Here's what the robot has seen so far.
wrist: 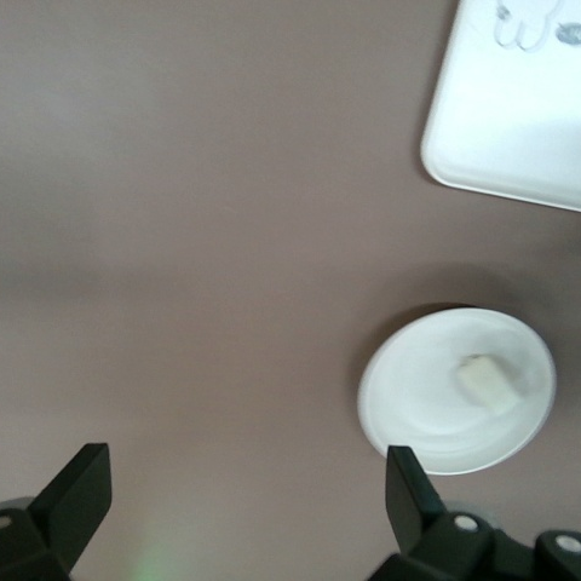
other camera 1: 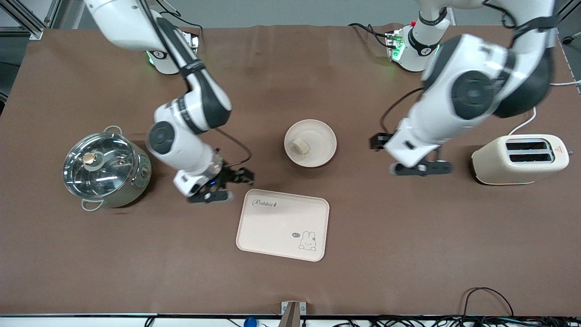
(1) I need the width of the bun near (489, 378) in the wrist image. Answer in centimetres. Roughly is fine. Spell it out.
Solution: Four centimetres.
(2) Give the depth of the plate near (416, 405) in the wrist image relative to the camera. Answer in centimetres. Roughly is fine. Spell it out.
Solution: Fifty-two centimetres.
